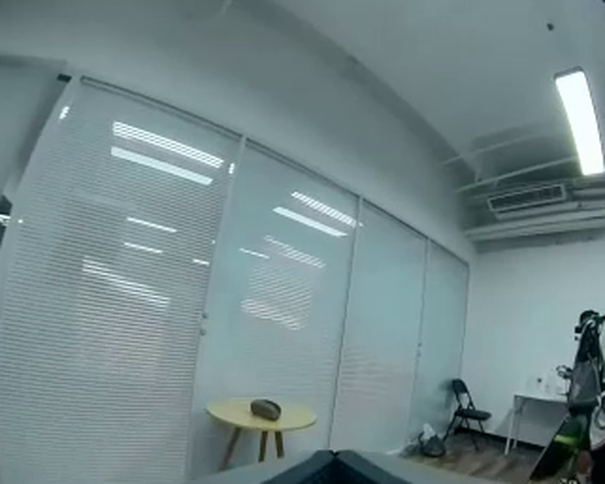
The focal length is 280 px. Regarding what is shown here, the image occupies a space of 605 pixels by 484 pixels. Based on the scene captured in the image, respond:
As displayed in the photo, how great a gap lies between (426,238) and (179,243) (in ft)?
8.354

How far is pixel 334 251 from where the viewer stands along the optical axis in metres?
2.308

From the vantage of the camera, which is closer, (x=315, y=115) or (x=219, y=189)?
(x=219, y=189)

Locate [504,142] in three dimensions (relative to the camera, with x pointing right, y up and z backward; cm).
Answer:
(199.1, 110.3, -251.9)

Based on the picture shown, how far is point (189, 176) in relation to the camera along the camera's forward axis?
178.9 cm

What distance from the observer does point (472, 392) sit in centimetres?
303.6

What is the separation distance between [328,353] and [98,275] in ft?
5.442

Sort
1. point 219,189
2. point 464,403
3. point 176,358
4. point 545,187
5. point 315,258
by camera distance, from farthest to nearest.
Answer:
1. point 464,403
2. point 545,187
3. point 315,258
4. point 219,189
5. point 176,358

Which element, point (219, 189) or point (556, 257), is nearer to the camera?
point (219, 189)

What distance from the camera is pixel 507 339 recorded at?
297.4 cm

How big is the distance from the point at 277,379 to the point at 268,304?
0.539 metres

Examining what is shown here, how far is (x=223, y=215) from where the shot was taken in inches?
73.23

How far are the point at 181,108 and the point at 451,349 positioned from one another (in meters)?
3.685

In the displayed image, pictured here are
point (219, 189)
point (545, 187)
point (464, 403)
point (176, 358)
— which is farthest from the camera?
point (464, 403)

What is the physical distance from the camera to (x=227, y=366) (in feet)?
5.462

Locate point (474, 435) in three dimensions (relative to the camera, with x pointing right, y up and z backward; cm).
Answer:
(225.3, -245.6, -276.7)

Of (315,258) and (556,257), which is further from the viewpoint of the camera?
(556,257)

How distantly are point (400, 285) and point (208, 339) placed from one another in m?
1.897

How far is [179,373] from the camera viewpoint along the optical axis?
1.503 metres

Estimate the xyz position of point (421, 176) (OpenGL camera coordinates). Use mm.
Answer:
(1339, 793, -3157)

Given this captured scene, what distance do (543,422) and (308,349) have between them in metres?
3.083

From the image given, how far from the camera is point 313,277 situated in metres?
2.155

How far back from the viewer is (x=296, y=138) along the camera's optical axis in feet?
7.439
